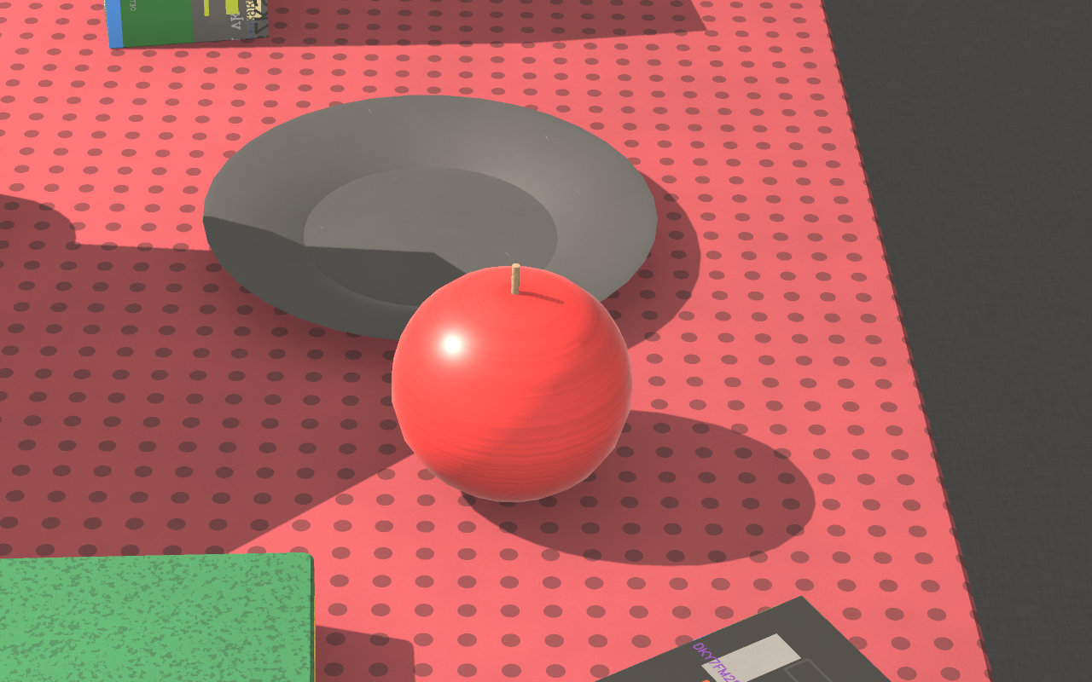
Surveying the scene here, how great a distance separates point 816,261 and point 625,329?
87mm

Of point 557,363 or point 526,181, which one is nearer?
point 557,363

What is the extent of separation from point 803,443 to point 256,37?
1.112ft

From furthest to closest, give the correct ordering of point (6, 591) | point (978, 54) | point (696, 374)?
point (978, 54) → point (696, 374) → point (6, 591)

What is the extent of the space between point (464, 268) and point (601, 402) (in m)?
0.150

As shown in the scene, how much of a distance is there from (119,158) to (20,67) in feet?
0.280

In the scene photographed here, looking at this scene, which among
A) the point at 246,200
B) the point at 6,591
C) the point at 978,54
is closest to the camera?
the point at 6,591

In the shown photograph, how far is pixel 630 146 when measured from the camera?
0.980 metres

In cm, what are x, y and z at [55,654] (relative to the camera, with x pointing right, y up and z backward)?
(-13.8, -8.8, -69.0)

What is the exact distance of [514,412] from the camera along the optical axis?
2.466 feet

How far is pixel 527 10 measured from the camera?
1.068 meters

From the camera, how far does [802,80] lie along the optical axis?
1.027m

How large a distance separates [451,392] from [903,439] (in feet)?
0.553

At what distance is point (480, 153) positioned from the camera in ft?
3.137

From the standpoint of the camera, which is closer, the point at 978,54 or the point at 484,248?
the point at 484,248

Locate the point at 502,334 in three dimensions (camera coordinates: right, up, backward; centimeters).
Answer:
(-1.3, 0.2, -75.6)

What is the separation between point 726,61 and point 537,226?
6.26 inches

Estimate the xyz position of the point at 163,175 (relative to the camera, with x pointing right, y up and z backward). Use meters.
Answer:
(-0.148, 0.064, -0.950)

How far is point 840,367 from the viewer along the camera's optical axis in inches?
33.98

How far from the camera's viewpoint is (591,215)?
919mm

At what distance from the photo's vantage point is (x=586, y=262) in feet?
2.925

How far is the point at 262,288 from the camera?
0.864 meters
